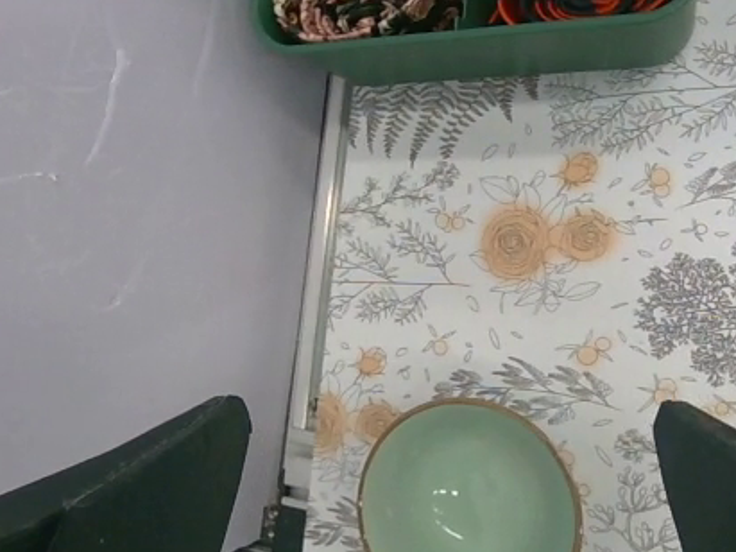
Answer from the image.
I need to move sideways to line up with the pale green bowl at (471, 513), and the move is one centimetre right.
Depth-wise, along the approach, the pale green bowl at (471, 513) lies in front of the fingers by nine centimetres.
